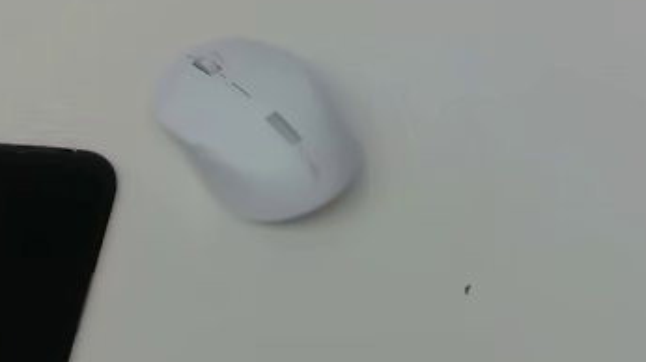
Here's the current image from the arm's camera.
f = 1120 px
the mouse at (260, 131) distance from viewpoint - 436 mm
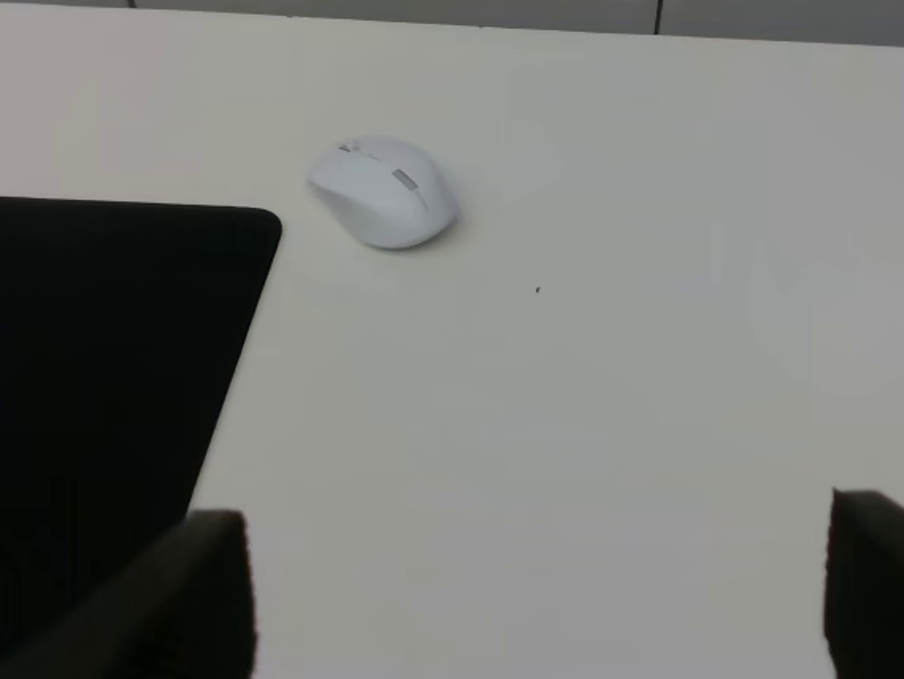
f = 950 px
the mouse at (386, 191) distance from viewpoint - 510 mm
